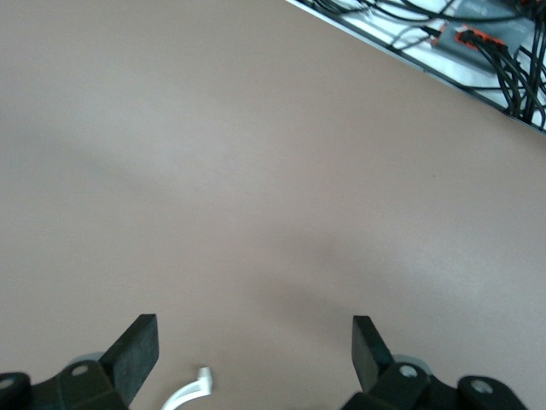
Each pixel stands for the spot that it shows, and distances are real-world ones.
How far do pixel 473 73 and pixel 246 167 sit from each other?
0.329m

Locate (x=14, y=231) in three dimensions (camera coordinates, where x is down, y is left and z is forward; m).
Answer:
(0.031, 0.351, 0.440)

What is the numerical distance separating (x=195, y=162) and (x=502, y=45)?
1.394ft

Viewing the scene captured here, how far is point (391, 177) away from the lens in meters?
0.443

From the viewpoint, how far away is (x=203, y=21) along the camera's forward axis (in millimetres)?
434

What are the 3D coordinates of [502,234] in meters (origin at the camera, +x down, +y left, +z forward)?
(0.035, -0.309, 0.447)

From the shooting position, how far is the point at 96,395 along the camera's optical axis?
9.0 cm

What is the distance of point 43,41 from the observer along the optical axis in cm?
43.2

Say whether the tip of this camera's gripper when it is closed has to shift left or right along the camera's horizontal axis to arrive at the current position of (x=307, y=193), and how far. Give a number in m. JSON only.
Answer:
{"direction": "right", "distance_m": 0.053}

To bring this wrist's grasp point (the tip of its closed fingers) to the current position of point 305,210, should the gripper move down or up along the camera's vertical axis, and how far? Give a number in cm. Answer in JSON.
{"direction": "up", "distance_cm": 6.0}

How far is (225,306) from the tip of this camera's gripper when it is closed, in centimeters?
29.6

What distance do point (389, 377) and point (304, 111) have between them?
382 millimetres

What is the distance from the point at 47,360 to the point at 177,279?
0.687 ft

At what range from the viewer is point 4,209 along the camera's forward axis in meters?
0.439

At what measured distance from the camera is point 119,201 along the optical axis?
0.440 meters

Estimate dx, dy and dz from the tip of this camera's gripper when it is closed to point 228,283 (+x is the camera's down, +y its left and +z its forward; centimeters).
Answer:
(3.8, 5.4, 28.1)

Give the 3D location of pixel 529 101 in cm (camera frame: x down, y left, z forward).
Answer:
(-14.1, -33.4, 43.2)

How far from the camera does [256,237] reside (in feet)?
1.456

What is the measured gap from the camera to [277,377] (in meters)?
0.451

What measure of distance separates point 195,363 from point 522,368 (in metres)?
0.450

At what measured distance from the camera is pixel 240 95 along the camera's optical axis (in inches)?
17.22

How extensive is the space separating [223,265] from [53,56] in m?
0.355
